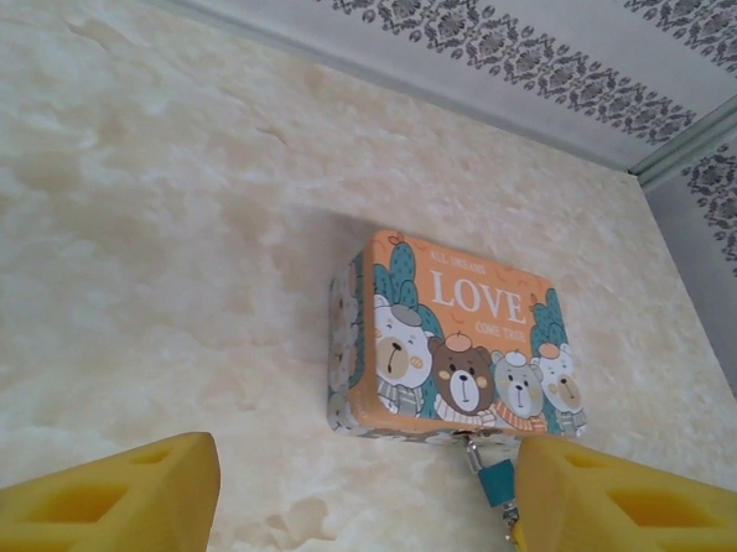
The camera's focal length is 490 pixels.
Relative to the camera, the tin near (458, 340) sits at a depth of 32.5 cm.
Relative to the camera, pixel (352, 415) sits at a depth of 30.4 cm.
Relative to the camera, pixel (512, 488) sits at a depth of 31.9 cm.
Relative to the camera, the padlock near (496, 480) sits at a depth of 32.3 cm.
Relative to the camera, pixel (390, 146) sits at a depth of 50.1 cm.
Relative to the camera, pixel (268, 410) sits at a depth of 31.5 cm.
